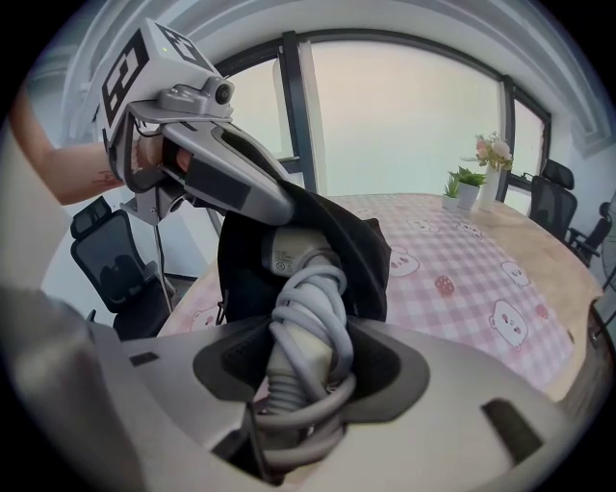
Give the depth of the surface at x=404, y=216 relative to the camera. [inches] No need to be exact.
15 in
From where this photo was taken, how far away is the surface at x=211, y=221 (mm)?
1173 mm
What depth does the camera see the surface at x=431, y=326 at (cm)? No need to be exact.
14 cm
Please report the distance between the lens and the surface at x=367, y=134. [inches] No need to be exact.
30 in
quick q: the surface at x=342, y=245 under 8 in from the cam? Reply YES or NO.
YES
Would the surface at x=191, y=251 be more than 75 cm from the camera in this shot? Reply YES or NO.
YES
